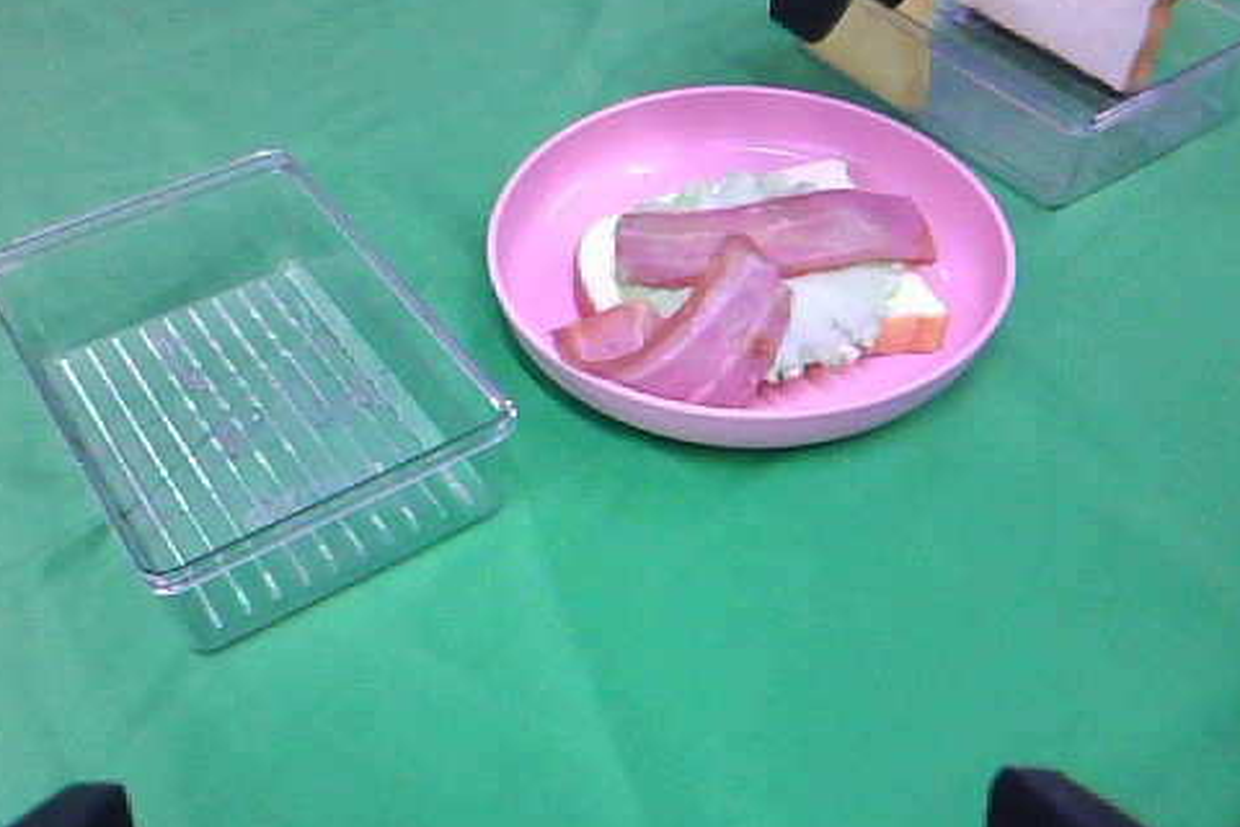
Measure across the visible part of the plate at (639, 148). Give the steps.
Actual span ≈ 20.7 cm
Edge pixels: (489, 267), (1013, 267)
Apparent span = 1013 − 489 = 524 px
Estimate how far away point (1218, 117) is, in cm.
59.8
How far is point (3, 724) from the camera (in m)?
0.413
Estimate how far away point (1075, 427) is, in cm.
48.6
